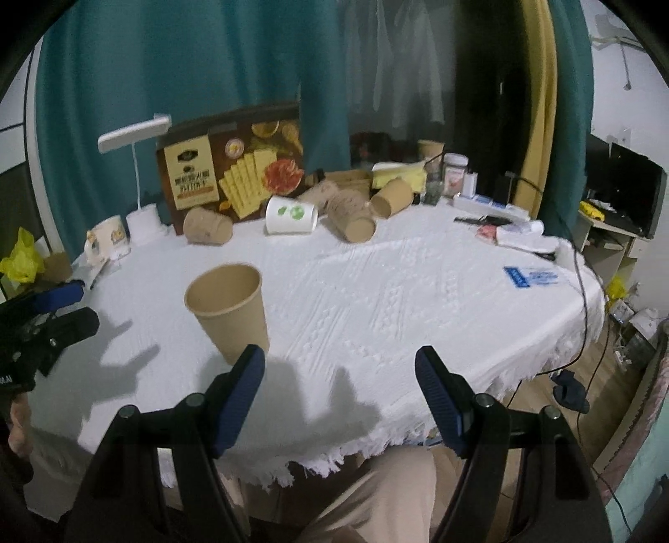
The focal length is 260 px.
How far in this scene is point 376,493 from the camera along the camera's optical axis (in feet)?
0.768

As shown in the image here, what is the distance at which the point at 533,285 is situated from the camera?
1.012ft

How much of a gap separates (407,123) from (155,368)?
1332 millimetres

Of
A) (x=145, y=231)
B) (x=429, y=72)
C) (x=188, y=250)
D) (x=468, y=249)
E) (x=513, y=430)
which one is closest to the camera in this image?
(x=513, y=430)

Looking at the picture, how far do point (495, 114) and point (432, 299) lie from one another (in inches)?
41.17

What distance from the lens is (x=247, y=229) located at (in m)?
0.512

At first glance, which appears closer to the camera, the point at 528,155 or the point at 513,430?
the point at 513,430

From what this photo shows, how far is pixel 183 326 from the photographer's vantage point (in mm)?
282

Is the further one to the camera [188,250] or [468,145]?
[468,145]

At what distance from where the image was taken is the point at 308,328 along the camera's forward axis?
0.913ft

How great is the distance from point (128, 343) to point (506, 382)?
0.490 metres

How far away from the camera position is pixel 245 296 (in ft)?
0.811

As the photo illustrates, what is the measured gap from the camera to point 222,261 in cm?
41.1

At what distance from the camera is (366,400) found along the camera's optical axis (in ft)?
0.670

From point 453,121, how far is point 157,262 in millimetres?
1356

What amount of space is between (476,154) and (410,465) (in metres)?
1.249

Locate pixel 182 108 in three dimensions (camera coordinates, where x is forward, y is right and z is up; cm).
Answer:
(44.2, -38.8, 42.6)

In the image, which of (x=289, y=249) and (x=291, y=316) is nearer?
(x=291, y=316)

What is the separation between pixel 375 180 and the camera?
0.560 meters

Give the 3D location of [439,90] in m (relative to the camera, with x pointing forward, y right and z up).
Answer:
(1.021, 0.544, 1.026)

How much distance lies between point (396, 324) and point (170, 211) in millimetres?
545

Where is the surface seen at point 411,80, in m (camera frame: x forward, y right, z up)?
(0.955, 0.364, 0.995)

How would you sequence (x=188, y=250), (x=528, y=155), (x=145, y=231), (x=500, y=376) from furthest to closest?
(x=528, y=155) → (x=145, y=231) → (x=188, y=250) → (x=500, y=376)
